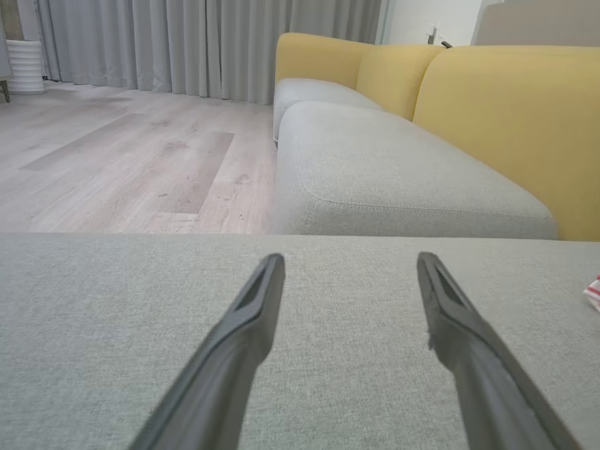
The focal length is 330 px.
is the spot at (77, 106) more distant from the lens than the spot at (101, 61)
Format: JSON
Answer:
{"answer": false}
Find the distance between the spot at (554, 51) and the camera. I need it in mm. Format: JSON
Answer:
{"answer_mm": 778}
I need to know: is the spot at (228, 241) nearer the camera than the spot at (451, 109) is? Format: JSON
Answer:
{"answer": true}
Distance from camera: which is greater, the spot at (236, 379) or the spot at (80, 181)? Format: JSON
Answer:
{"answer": "spot at (80, 181)"}
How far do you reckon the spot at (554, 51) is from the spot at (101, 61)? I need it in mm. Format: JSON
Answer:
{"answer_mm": 3638}
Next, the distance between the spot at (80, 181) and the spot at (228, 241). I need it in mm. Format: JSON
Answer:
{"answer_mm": 1263}
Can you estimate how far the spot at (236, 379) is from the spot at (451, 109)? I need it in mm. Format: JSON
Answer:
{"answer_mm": 1337}
